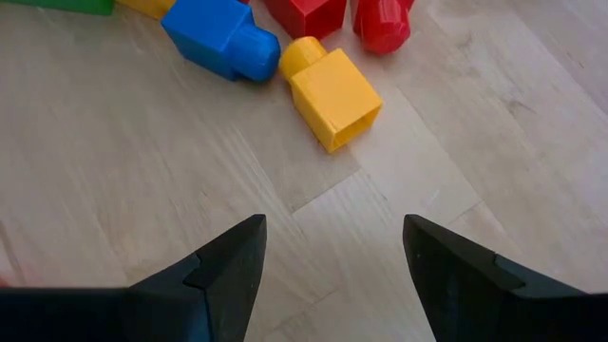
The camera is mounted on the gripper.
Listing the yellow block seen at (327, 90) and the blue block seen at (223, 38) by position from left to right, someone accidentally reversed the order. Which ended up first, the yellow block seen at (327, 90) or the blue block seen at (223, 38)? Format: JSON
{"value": "the yellow block"}

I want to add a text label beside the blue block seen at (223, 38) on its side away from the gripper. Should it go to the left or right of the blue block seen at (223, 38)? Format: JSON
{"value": "left"}

